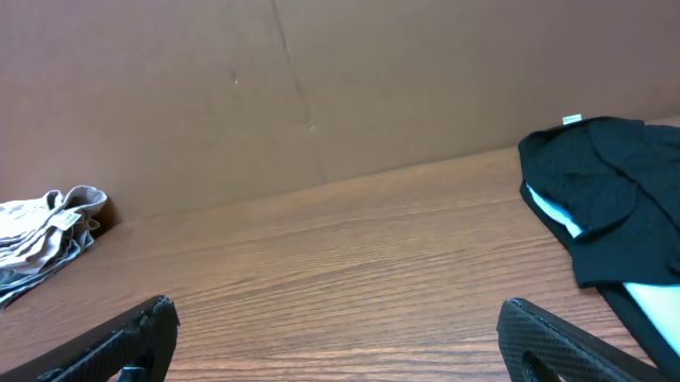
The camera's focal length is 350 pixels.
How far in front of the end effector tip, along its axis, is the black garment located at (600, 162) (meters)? 0.300 meters
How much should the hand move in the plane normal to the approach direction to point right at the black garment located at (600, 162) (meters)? 0.301 meters to the right / 0.064 meters down
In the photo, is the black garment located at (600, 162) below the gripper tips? no
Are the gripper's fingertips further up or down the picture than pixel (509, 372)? up
